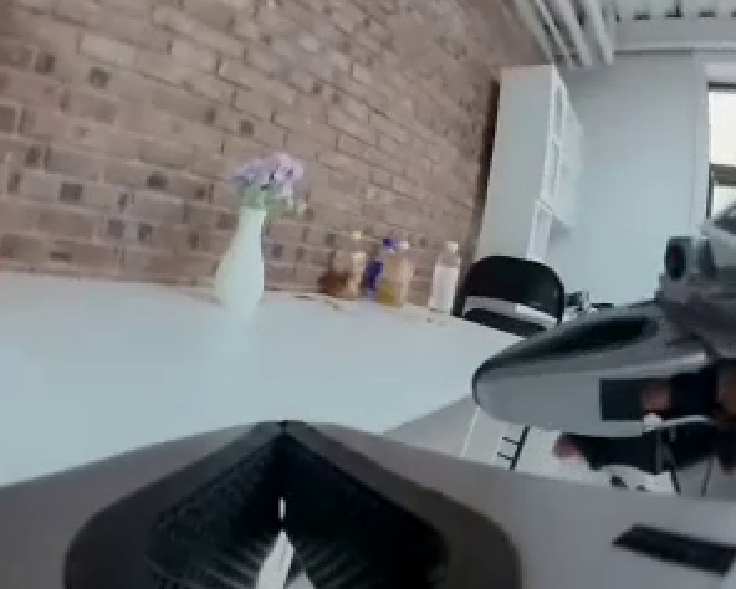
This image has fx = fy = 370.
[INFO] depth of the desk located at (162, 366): 39 cm
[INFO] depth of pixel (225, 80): 73 cm
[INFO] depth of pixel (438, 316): 105 cm
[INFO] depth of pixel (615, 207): 247 cm
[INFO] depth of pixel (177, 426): 29 cm
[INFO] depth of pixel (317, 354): 59 cm
